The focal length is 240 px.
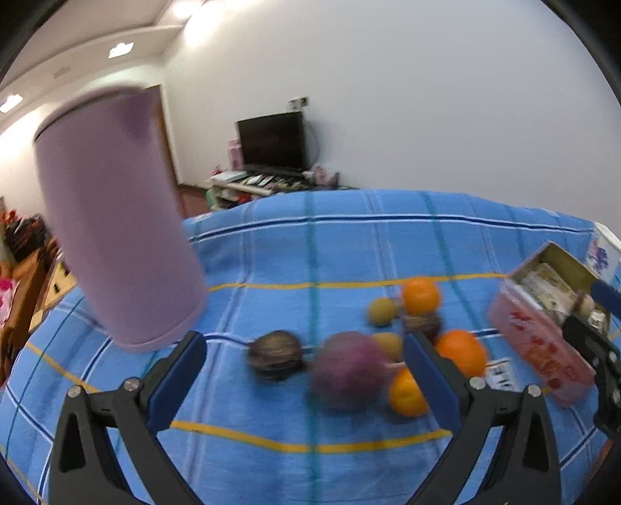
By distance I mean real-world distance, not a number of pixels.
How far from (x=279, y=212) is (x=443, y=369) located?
0.249 meters

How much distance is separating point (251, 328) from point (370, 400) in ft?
0.379

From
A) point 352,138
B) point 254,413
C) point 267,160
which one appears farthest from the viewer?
point 267,160

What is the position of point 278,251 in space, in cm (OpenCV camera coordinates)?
(-2.9, -1.6, 26.9)

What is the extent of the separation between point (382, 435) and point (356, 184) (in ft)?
5.233

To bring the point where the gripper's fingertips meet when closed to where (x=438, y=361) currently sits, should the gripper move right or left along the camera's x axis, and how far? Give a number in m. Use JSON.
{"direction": "right", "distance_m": 0.054}

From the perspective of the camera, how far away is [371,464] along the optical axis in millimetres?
102

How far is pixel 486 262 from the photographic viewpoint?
239 mm

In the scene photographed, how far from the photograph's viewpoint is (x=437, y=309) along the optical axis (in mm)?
188

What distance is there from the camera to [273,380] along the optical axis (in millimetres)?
158

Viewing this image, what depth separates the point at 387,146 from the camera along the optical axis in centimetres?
124.2

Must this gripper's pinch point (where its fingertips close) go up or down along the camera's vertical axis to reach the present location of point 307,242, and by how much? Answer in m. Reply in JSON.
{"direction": "up", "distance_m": 0.060}

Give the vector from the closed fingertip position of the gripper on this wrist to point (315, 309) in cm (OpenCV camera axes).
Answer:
(1.1, 0.5, 8.7)

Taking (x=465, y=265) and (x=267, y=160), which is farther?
(x=267, y=160)

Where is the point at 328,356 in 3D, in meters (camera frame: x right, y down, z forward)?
(0.014, 0.052, 0.129)

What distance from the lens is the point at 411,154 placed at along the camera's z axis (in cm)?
116.4

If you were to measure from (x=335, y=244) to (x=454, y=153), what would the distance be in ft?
3.974

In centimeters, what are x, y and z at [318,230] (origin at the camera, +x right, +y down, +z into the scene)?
(1.6, -4.1, 26.8)

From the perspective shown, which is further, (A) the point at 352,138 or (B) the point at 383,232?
(A) the point at 352,138

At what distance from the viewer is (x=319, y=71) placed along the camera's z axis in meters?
1.220

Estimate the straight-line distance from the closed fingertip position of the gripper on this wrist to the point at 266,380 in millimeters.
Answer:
62

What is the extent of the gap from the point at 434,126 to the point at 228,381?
140.6 cm

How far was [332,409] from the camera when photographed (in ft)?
0.454

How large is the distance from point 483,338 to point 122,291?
31.8cm

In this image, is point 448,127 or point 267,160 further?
point 267,160

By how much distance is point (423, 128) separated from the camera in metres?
1.032

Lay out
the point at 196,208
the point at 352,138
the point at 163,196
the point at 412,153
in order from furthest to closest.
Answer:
1. the point at 196,208
2. the point at 352,138
3. the point at 412,153
4. the point at 163,196
